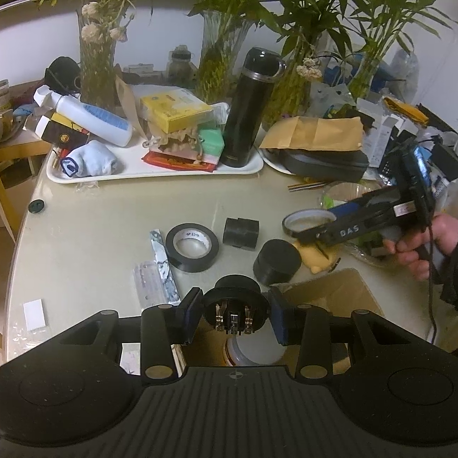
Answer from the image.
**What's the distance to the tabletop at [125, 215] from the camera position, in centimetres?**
Roughly 36.9 centimetres from the viewpoint.

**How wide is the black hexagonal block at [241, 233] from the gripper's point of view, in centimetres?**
Approximately 4.8 centimetres.

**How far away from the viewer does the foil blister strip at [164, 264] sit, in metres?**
I'd say 0.322 metres.

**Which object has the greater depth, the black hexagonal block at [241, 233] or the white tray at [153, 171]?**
The white tray, it's more distant.

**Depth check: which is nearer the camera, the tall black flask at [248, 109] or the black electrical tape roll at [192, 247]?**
The black electrical tape roll is closer.

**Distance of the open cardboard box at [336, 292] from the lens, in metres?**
Its depth is about 0.331 metres.

